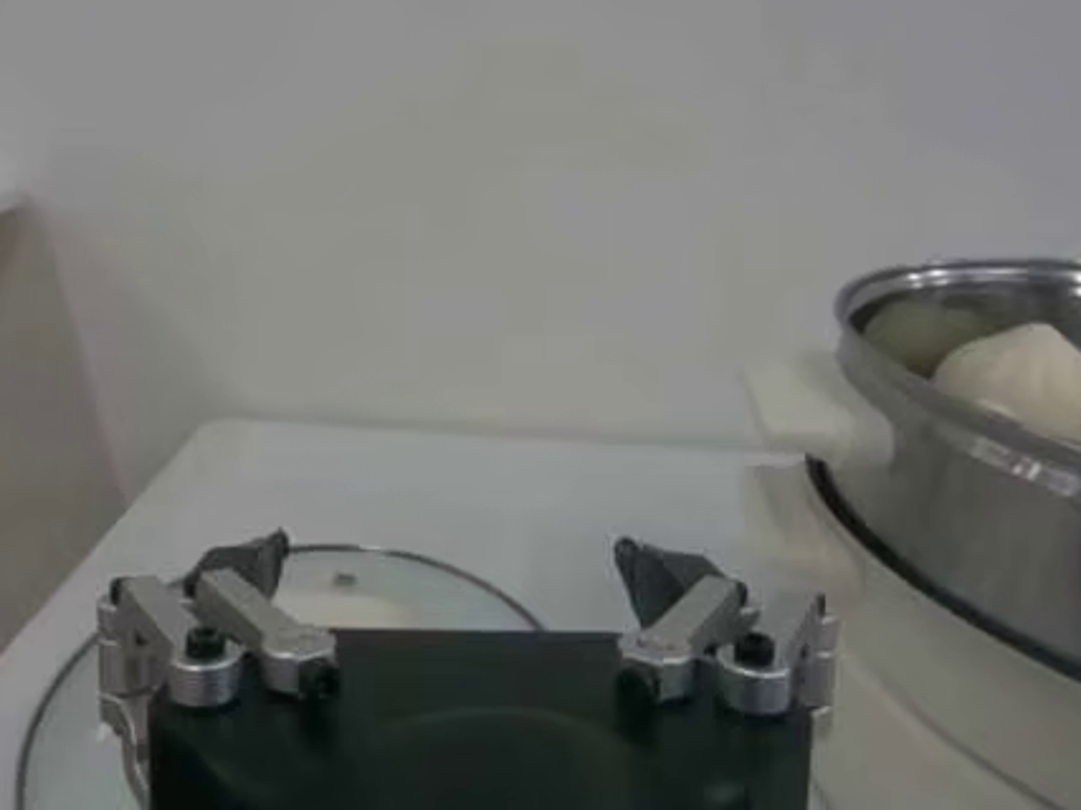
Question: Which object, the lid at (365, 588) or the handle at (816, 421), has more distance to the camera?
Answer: The lid.

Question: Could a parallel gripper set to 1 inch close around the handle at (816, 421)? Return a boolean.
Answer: False

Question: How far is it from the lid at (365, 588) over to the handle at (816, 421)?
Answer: ~11.9 inches.

